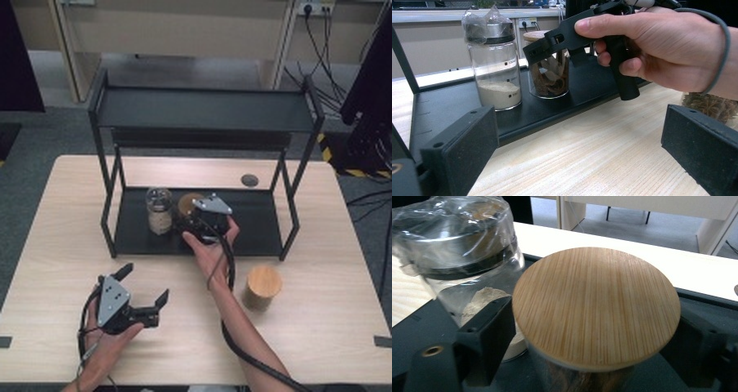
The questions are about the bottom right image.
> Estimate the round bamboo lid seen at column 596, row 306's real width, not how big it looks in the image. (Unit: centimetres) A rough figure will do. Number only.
6
